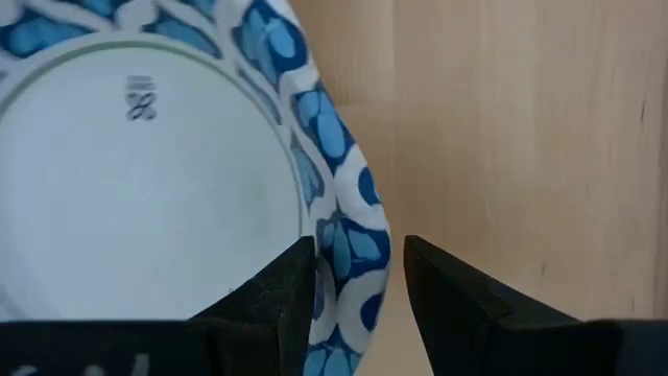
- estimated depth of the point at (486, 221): 121 mm.
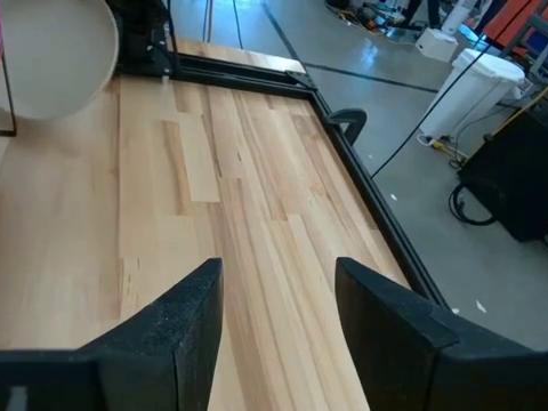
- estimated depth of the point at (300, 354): 406 mm.
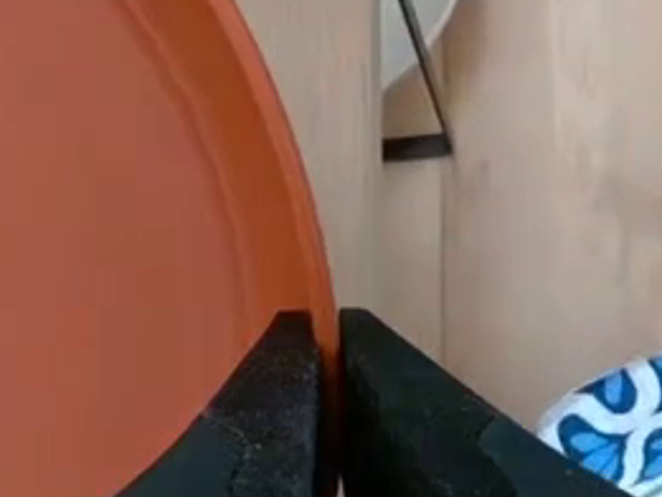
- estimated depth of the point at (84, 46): 119 mm.
